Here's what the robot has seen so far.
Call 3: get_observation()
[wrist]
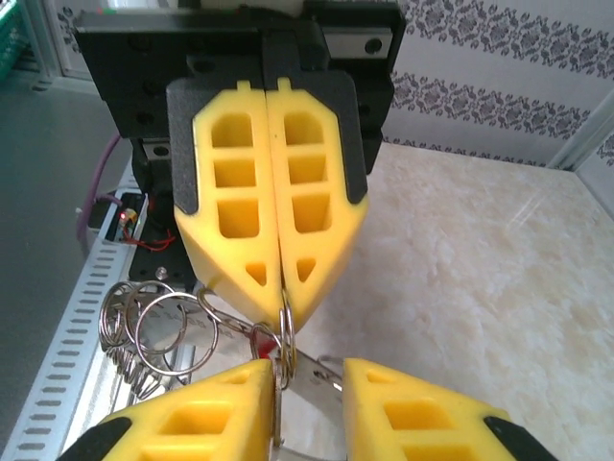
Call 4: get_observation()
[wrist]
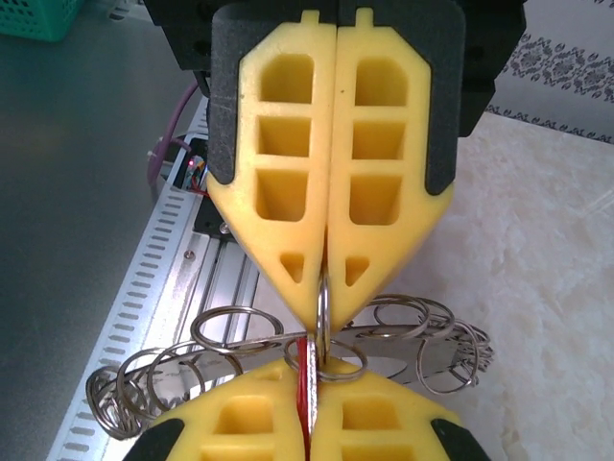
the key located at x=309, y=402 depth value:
6.9 centimeters
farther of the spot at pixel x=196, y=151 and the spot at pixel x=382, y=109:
the spot at pixel x=196, y=151
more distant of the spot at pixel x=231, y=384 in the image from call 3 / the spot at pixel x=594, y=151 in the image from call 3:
the spot at pixel x=594, y=151 in the image from call 3
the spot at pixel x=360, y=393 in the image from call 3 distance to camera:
7.2 centimeters
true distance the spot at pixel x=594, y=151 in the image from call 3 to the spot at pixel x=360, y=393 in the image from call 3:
93.9 centimeters
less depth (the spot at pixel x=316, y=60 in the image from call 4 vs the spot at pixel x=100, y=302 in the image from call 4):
the spot at pixel x=316, y=60 in the image from call 4
